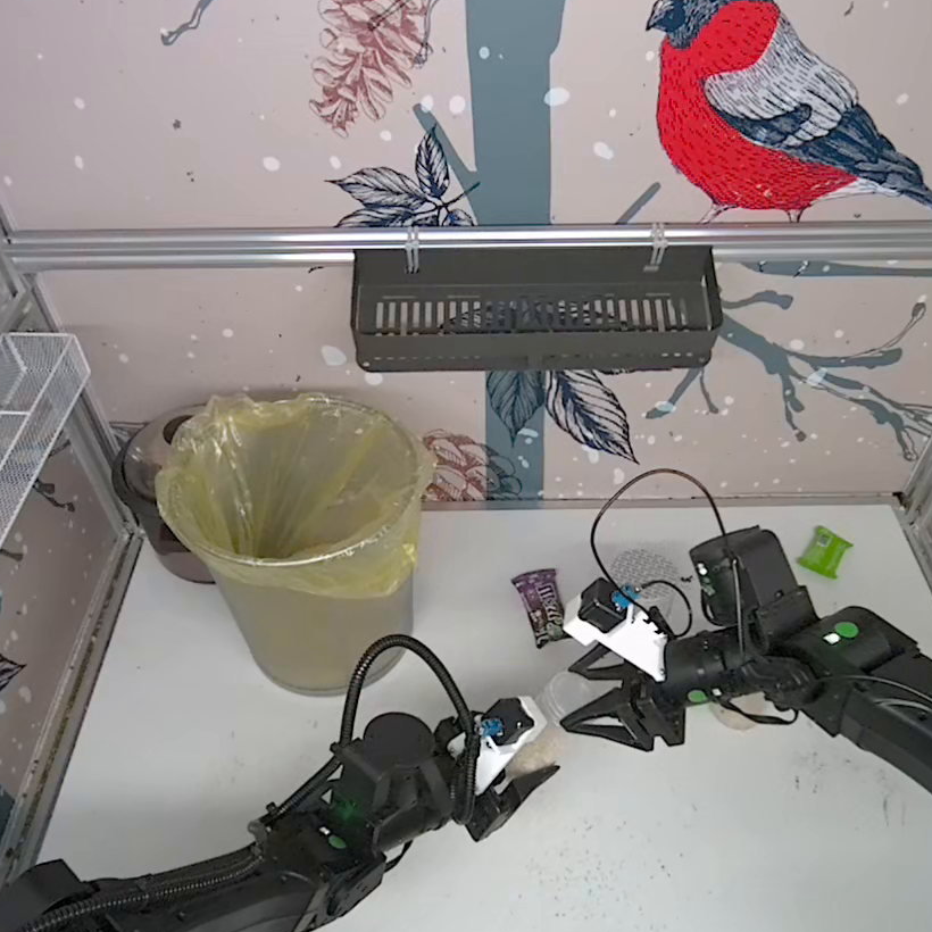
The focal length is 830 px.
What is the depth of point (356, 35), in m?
0.820
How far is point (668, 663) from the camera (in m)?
0.677
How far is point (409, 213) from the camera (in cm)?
95.5
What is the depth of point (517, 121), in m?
0.888
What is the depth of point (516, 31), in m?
0.820
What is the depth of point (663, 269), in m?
0.947
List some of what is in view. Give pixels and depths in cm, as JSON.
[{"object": "bin with yellow bag", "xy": [302, 515], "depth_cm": 105.1}, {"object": "grey metal bowl", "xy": [141, 446], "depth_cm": 109.7}, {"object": "black hanging basket", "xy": [429, 310], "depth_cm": 108.7}]
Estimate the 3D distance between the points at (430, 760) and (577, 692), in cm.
18.4
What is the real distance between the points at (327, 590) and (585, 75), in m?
0.591
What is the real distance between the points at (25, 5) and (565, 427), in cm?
76.5
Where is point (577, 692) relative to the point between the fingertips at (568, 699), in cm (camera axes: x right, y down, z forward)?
1.1, -0.3, 2.2
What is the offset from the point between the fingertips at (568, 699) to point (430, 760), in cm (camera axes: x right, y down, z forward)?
-12.0, 3.3, -10.2
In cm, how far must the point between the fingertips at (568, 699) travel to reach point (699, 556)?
19.3
